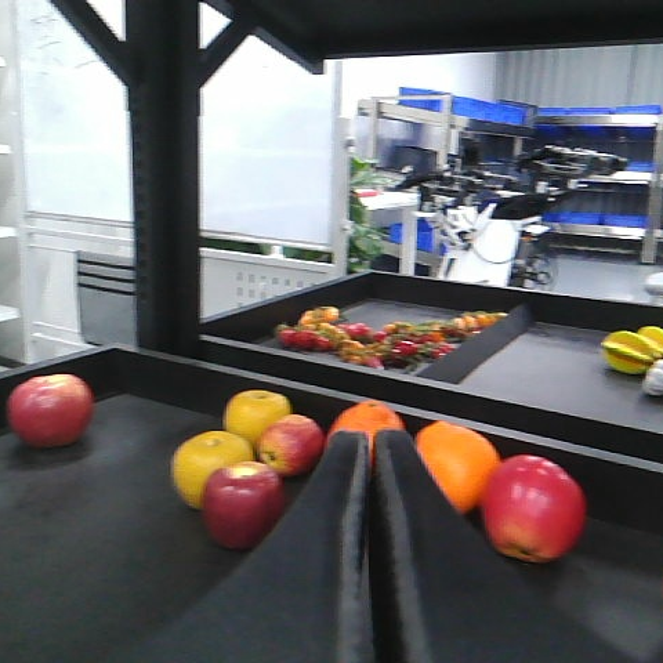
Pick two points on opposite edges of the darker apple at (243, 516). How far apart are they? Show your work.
Real span ~ 7.9 cm
Edge pixels: (243, 462), (243, 549)
Apparent span = 549 - 462 = 87 px
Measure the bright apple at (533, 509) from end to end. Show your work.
Real span ~ 9.2 cm
Edge pixels: (483, 493), (583, 526)
Apparent span = sqrt((583 - 483)**2 + (526 - 493)**2) = 105 px
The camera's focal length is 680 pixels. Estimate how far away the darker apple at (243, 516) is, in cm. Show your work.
Depth = focal length * real span / apparent span = 680 * 7.9 / 87 = 61.7 cm
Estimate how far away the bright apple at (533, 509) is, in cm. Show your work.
Depth = focal length * real span / apparent span = 680 * 9.2 / 105 = 59.6 cm
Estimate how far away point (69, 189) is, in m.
2.08
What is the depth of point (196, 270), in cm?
106.0
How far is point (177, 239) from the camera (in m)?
1.02
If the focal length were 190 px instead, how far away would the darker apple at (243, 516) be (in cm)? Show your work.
Depth = focal length * real span / apparent span = 190 * 7.9 / 87 = 17.3 cm
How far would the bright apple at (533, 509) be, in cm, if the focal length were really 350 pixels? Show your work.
Depth = focal length * real span / apparent span = 350 * 9.2 / 105 = 30.7 cm
